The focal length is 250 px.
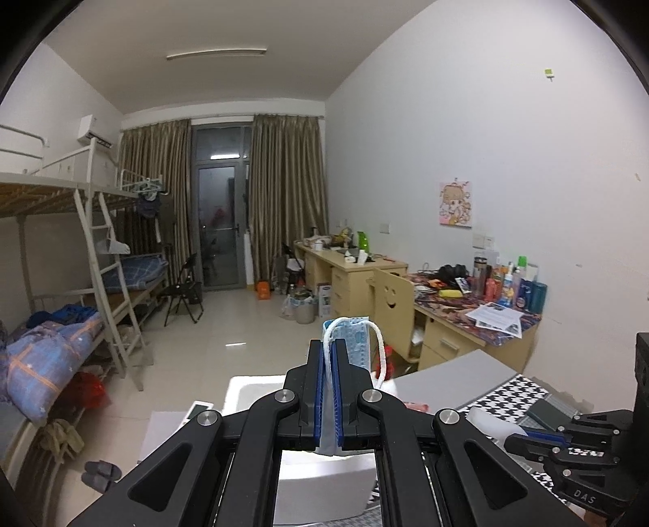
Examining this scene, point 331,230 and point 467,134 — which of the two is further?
point 331,230

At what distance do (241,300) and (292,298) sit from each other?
1.079m

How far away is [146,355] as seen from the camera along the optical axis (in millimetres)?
1670

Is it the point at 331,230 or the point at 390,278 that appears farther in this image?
the point at 331,230

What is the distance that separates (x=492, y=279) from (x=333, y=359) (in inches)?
52.47

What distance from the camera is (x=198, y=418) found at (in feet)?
0.205

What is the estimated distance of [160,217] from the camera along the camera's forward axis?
8.654 feet

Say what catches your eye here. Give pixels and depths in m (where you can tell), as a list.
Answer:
- white foam box (259, 394)
- blue face mask (353, 337): 0.134 m

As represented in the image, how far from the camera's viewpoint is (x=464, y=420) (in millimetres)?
60

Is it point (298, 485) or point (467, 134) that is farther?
point (467, 134)

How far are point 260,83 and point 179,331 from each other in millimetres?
3453

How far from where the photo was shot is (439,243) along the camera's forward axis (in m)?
1.674

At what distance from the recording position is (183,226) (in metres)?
3.164

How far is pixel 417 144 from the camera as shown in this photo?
5.600 ft

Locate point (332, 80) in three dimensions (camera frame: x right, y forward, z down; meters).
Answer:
(0.089, 2.697, -2.876)

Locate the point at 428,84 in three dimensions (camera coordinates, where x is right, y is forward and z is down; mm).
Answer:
(805, 1389, -1573)

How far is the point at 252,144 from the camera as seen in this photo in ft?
10.535

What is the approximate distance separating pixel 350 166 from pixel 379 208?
0.904 metres
